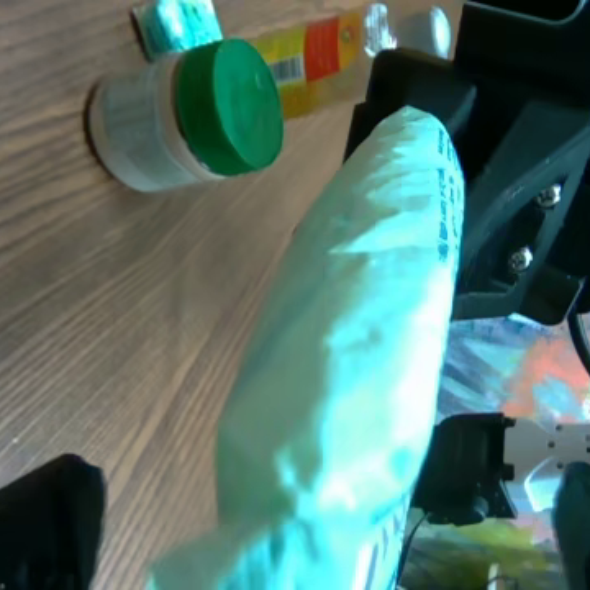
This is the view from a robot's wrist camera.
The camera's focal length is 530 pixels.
- How far from the tips of my gripper is the green-lidded jar?
[A] 21 cm
[B] 39 cm
[C] 72 cm
- A
- What is the separation between the fingertips and the barcode?
[A] 32 cm
[B] 19 cm
[C] 84 cm
[D] 52 cm
- A
